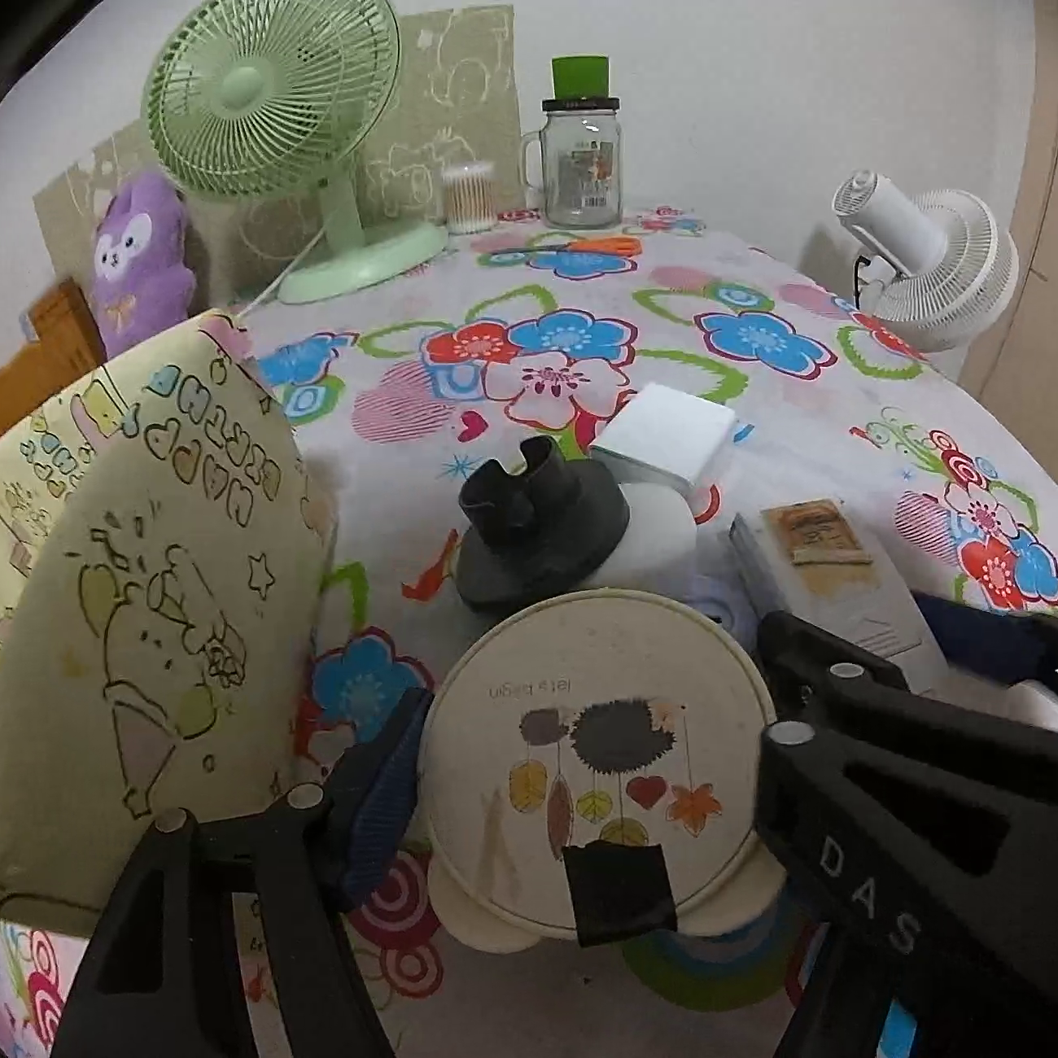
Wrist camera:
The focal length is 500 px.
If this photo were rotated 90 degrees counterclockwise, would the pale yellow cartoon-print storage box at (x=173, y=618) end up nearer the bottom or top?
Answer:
bottom
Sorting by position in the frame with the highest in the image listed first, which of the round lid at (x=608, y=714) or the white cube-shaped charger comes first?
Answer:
the white cube-shaped charger
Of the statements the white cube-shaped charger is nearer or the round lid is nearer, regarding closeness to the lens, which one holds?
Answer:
the round lid is nearer
